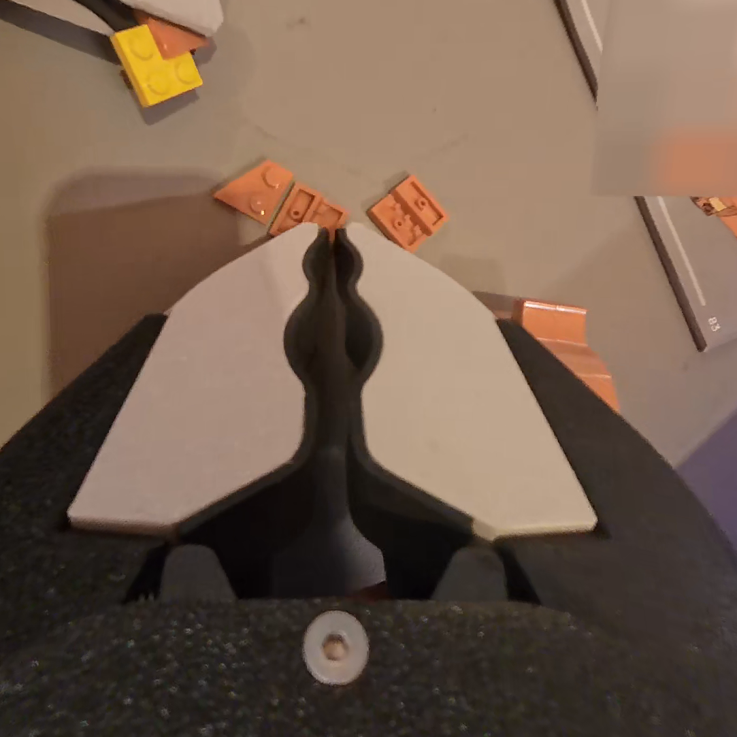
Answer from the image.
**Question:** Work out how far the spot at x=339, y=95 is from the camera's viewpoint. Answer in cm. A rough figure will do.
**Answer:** 14

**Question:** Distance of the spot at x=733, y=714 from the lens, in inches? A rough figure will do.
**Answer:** 2

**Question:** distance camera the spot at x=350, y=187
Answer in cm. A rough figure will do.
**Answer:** 14

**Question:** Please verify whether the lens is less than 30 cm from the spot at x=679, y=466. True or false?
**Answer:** true

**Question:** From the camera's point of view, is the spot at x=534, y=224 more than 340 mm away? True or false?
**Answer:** false

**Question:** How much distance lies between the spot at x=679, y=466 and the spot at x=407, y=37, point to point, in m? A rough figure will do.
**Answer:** 0.14

